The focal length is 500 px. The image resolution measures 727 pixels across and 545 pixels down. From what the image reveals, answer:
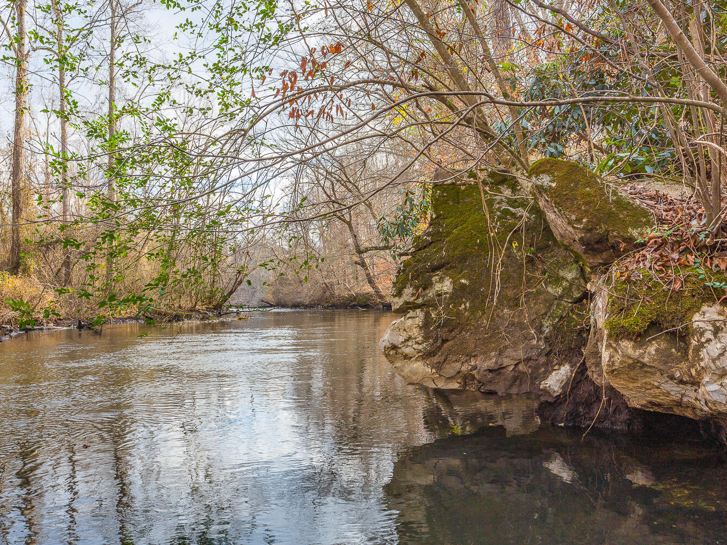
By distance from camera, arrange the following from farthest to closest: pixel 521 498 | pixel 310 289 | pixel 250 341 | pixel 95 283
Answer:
pixel 310 289 > pixel 95 283 > pixel 250 341 > pixel 521 498

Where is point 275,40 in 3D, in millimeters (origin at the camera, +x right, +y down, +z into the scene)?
(-851, -2229, 4797)

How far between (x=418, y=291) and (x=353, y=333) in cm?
838

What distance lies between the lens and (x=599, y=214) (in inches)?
205

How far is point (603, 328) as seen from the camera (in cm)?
471

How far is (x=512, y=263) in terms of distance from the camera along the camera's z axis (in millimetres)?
6995

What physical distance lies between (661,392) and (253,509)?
3.43 meters

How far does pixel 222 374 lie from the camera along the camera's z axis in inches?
344

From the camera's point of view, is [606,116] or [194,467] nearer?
[194,467]

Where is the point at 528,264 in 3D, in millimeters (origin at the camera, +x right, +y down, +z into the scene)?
(2233, -107, 6866)

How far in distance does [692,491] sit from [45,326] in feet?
63.1

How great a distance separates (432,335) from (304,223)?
3.05 m

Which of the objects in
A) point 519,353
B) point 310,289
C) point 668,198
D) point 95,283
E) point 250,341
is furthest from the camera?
point 310,289

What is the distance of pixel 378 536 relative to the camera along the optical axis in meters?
3.27

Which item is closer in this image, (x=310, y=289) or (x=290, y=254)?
(x=290, y=254)

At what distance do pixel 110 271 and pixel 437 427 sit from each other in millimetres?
3812

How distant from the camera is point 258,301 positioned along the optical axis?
41.3 metres

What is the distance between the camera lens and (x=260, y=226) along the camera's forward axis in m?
4.06

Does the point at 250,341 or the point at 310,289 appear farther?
the point at 310,289

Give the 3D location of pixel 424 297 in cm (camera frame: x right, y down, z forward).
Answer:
(88, 37, 731)

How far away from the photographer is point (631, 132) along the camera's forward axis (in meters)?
6.17

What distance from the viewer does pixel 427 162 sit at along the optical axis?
11.1 m

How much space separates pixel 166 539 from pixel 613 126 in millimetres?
7117
